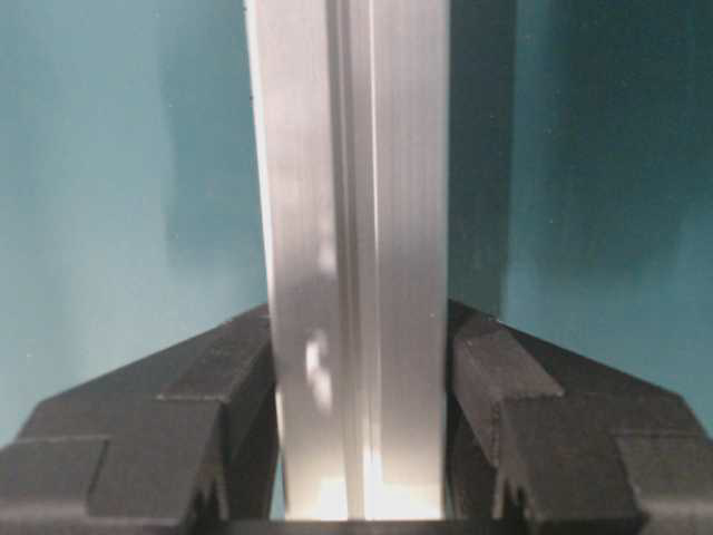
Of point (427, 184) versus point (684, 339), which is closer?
point (427, 184)

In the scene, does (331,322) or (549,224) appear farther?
(549,224)

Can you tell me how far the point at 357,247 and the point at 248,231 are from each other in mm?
64

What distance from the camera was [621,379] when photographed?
0.094m

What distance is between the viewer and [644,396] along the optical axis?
8.9cm

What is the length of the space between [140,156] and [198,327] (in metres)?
0.045

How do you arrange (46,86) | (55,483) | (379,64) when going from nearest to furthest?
(55,483)
(379,64)
(46,86)

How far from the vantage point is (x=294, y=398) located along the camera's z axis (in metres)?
0.120

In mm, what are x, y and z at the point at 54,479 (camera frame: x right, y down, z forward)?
(-30, 20, 73)

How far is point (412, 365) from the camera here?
0.119m

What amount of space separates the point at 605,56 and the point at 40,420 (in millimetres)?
135

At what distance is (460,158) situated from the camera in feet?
0.550

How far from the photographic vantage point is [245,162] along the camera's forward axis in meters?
0.169

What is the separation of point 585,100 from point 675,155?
2.5 centimetres

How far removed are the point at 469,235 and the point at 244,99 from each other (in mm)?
61

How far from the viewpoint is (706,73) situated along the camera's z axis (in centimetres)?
16.0

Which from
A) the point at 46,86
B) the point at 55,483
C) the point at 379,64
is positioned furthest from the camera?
the point at 46,86

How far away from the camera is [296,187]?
111mm

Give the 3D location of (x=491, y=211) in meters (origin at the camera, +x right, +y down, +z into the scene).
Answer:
(0.033, -0.016, 0.172)

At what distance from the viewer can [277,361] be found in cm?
11.8

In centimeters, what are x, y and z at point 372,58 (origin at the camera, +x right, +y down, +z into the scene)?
(0.3, -3.2, 10.7)

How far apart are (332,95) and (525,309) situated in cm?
9.3

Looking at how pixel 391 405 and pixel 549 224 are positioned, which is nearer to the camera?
pixel 391 405
